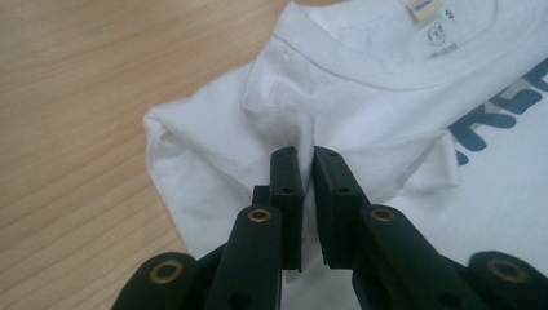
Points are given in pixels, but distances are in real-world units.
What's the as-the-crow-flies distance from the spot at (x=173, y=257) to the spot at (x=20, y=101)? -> 6.8 inches
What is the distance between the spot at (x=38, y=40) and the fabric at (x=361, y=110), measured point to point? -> 8.6 inches
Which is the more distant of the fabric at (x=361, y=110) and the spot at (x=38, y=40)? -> The spot at (x=38, y=40)
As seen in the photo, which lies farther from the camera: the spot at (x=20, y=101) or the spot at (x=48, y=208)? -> The spot at (x=20, y=101)
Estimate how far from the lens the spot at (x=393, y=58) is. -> 5.5 inches
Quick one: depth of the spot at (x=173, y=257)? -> 2.3 inches
